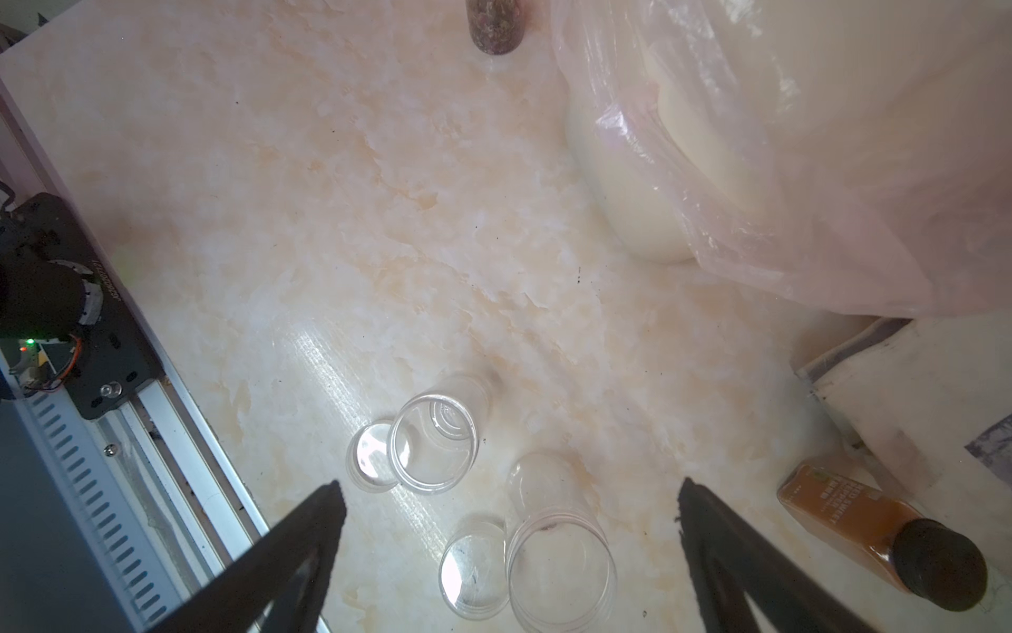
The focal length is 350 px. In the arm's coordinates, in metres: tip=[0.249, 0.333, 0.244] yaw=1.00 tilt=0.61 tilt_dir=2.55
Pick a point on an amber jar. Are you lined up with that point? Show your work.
Amber jar: pixel (925, 559)
Where the gripper would land if it went straight down: (506, 405)
Offset right in the image ≈ 0.251 m
Offset up in the image ≈ -0.072 m
Image right, in the arm's axes = (cos(yaw), sin(yaw)) = (cos(1.00), sin(1.00)) = (0.540, 0.841)
Image up, in the arm's axes = (-sin(yaw), cos(yaw)) = (-0.841, 0.540)
Move = offset right · image right + offset up · image up = 0.251 · (0.540, 0.841) + (-0.072) · (-0.841, 0.540) = (0.196, 0.172) m
New position = tip + move = (0.249, 0.333) + (0.196, 0.172) = (0.445, 0.505) m
Distance to move = √(0.196² + 0.172²) = 0.261 m
Lined up (within 0.02 m)? 0.261 ≥ 0.02, so no
